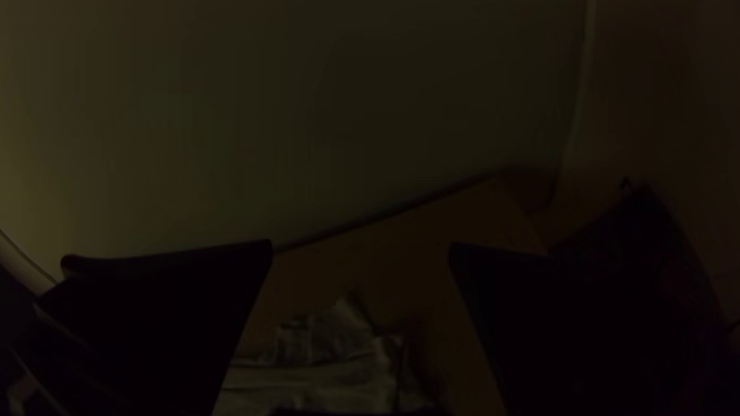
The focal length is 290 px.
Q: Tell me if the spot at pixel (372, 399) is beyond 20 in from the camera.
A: No
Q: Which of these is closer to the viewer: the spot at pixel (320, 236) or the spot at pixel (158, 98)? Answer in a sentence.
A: Depth-wise, of the spot at pixel (320, 236) and the spot at pixel (158, 98), the nearer is the spot at pixel (158, 98).
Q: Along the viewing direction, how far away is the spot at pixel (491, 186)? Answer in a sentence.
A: The estimated depth of the spot at pixel (491, 186) from the camera is 20.8 in.
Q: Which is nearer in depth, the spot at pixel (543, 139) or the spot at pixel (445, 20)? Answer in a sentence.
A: Out of the spot at pixel (543, 139) and the spot at pixel (445, 20), closest to the camera is the spot at pixel (445, 20).
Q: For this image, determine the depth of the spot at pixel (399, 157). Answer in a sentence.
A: The picture puts the spot at pixel (399, 157) at a depth of 19.8 in.
